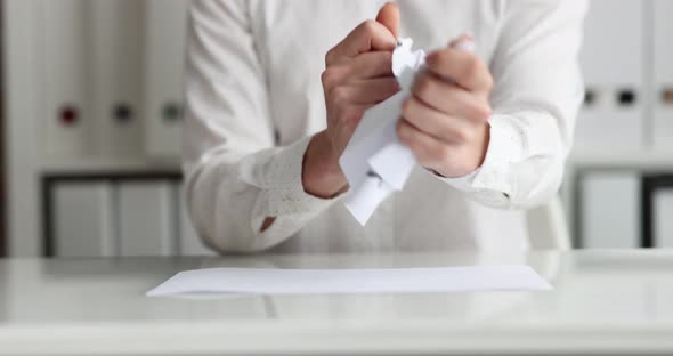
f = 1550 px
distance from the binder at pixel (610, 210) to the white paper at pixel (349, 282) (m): 0.93
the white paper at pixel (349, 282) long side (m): 0.32
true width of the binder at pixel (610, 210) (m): 0.08
